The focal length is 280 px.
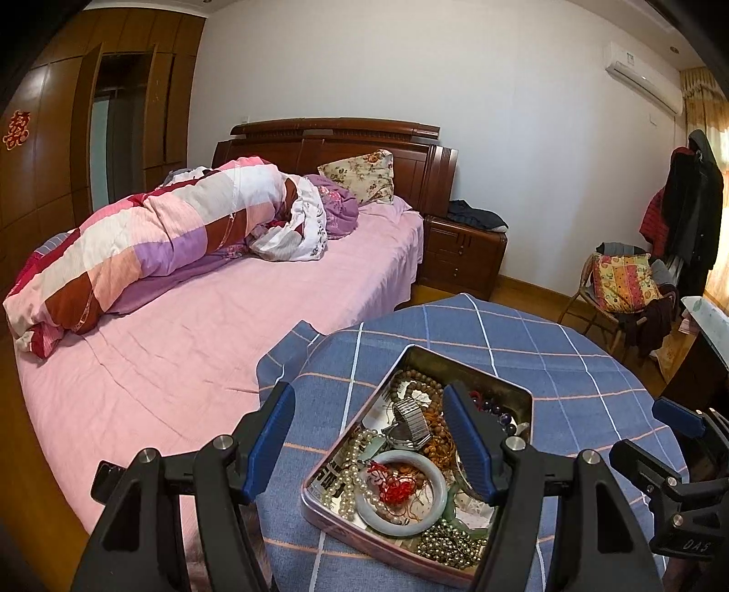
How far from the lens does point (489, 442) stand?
0.073 m

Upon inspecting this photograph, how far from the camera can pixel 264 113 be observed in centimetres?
183.2

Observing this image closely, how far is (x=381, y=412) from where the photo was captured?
0.841 feet

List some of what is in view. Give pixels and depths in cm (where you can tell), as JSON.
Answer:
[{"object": "metal watch band", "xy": [413, 421]}, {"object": "red tassel", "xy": [397, 490], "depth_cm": 17.8}, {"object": "rolled quilt", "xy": [151, 246], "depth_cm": 56.7}, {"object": "pale jade bangle", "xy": [433, 515]}, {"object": "pink sheet", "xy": [182, 346], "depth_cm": 49.4}]

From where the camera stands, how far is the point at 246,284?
2.408 feet

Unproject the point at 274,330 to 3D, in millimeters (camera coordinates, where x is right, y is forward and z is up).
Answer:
(-201, 585, -35)

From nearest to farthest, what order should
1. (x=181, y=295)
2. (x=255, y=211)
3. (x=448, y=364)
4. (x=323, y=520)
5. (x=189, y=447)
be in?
(x=323, y=520), (x=448, y=364), (x=189, y=447), (x=181, y=295), (x=255, y=211)

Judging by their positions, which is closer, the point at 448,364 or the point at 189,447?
the point at 448,364

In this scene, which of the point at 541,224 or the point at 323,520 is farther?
the point at 541,224

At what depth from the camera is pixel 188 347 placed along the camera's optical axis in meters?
0.494

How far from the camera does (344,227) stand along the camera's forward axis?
1.162 m

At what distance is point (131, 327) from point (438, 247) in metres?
1.603

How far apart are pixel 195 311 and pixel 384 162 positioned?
146.3 cm

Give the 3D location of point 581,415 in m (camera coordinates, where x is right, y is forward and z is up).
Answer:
(0.279, 0.270, -0.132)

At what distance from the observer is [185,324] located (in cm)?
55.5

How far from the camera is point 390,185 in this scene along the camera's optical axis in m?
1.569

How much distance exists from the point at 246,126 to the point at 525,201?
7.556 ft

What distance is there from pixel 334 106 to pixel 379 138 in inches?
20.44
